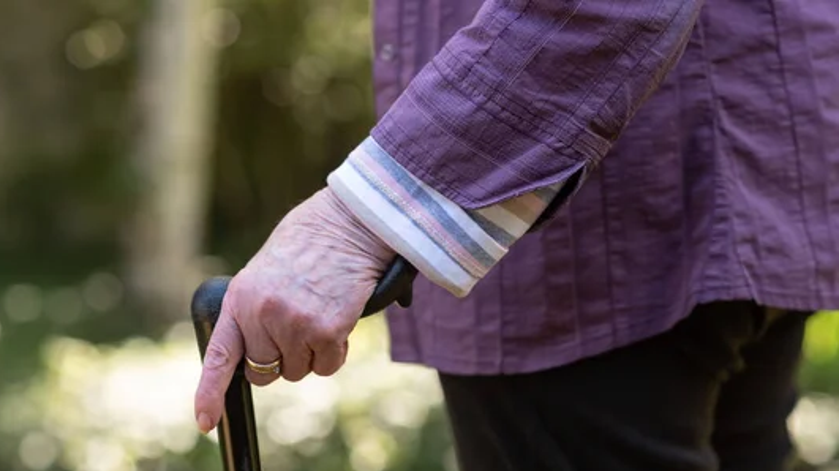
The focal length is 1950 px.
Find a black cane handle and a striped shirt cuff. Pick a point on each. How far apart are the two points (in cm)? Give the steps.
Black cane handle: at (373, 305), depth ≈ 108.9 cm
Striped shirt cuff: at (432, 218), depth ≈ 107.9 cm
Difference across the image ≈ 5.8 cm
Depth difference = 108.9 - 107.9 = 1.0 cm
Distance = √(difference across the image² + depth difference²) = √(5.8² + 1.0²) = 5.9 cm
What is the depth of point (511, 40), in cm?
105.7
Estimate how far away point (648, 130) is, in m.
1.169
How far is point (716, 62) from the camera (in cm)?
116.2
